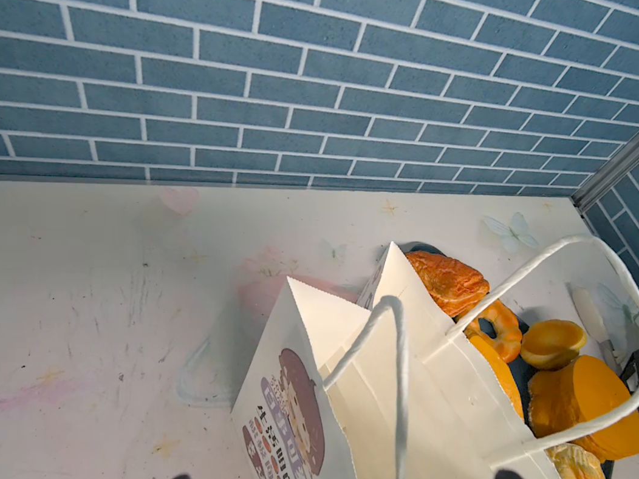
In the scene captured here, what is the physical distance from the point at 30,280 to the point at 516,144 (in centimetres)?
76.1

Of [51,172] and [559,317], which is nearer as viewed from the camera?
[51,172]

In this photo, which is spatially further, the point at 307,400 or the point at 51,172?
the point at 51,172

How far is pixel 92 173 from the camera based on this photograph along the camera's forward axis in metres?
0.59

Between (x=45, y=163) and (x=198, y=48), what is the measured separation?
262mm

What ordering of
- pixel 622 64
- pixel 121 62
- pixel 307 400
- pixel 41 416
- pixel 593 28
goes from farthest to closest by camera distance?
pixel 622 64 → pixel 593 28 → pixel 121 62 → pixel 41 416 → pixel 307 400

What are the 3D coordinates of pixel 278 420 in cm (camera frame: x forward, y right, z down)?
(31.9, -3.1, 13.3)

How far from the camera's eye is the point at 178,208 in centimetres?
58.7

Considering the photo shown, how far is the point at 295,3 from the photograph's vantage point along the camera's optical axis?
46.5cm

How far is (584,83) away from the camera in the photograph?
0.65 m

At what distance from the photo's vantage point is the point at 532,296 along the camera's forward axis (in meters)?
0.71

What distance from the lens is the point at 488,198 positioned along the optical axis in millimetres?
823

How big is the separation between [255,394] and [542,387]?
0.39 meters

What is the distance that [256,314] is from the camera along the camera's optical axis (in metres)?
0.54

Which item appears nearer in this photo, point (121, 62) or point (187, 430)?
point (187, 430)

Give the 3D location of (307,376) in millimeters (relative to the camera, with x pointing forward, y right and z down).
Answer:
(228, -6, 73)

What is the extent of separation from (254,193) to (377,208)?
219 mm

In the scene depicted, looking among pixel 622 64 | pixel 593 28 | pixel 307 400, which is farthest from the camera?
pixel 622 64

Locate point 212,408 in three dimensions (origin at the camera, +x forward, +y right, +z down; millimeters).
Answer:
(456, -116, 176)

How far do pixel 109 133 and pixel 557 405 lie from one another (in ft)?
2.13

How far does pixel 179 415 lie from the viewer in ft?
1.45

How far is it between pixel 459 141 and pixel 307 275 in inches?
13.48

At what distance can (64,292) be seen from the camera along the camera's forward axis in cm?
49.2
